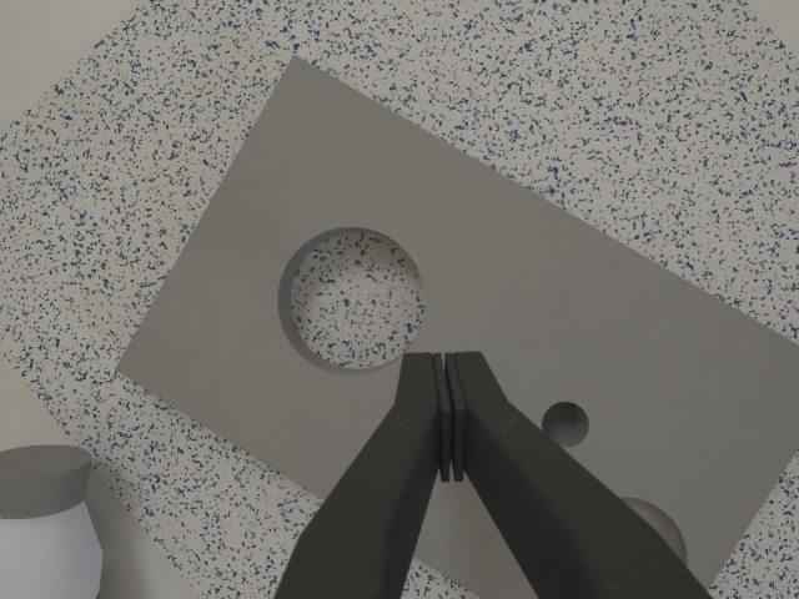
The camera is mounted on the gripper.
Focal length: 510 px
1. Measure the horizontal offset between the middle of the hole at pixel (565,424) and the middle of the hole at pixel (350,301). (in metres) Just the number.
0.080
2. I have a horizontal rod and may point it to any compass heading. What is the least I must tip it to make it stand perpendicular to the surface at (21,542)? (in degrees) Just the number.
54
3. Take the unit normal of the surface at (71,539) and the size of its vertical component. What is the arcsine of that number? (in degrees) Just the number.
10
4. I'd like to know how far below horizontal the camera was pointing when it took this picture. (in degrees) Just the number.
86
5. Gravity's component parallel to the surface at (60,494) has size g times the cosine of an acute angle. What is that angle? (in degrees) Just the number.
26
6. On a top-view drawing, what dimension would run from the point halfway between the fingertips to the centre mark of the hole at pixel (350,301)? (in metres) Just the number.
0.036
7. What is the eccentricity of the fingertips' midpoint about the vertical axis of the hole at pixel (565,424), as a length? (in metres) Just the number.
0.044
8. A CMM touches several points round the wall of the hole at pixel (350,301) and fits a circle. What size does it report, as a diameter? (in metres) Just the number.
0.049
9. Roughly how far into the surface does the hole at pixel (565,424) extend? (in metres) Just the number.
0.013
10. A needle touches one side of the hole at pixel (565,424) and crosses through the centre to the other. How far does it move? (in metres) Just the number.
0.015
